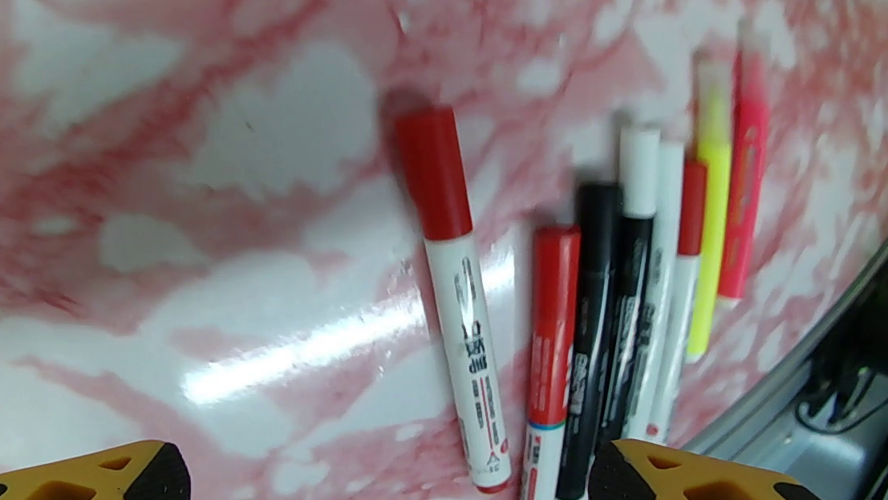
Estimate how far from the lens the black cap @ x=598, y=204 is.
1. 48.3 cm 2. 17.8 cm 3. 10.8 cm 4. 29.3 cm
2
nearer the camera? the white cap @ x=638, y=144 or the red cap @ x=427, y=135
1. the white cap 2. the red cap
2
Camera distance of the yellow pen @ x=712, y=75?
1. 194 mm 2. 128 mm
1
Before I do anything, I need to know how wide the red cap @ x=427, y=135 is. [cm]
1.7 cm
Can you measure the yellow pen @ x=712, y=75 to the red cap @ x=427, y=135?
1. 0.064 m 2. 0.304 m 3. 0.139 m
3
